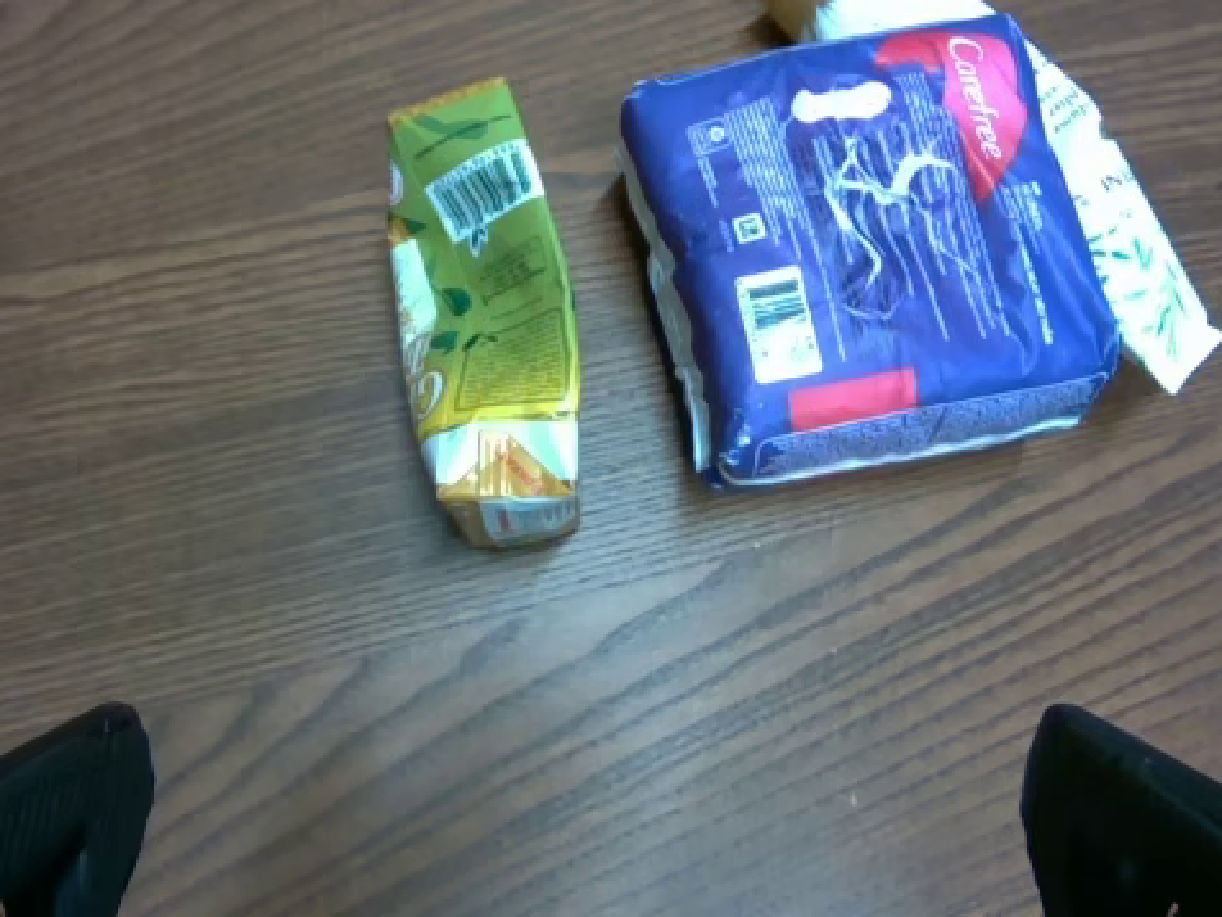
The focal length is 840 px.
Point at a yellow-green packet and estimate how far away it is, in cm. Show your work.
Pixel: (481, 276)
Edge pixels: (459, 91), (513, 545)
Size in the image = sqrt((513 - 459)**2 + (545 - 91)**2) = 457 px
Physical size ~ 13.6 cm
Distance = focal length * physical size / size in the image = 840 * 13.6 / 457 = 25.0 cm
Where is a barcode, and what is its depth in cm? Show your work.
Pixel: (494, 183)
Edge pixels: (440, 216), (532, 160)
Size in the image = sqrt((532 - 440)**2 + (216 - 160)**2) = 108 px
Physical size ~ 3.3 cm
Distance = focal length * physical size / size in the image = 840 * 3.3 / 108 = 25.7 cm
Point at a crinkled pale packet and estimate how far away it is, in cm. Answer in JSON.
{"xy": [1171, 337], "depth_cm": 26.8}
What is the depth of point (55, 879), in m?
0.07
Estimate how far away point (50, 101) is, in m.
0.31
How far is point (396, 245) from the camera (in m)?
0.27
